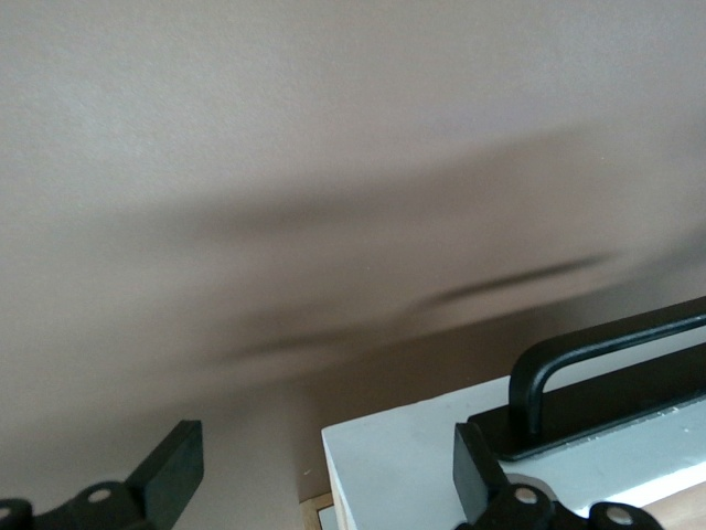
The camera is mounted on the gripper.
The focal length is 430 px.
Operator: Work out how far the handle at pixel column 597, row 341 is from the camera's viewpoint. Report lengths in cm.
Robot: 17.5 centimetres
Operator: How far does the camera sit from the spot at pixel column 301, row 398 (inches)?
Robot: 12.2 inches
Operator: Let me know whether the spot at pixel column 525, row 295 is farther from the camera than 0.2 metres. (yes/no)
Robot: yes
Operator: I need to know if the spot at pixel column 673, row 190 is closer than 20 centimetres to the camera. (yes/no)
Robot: no
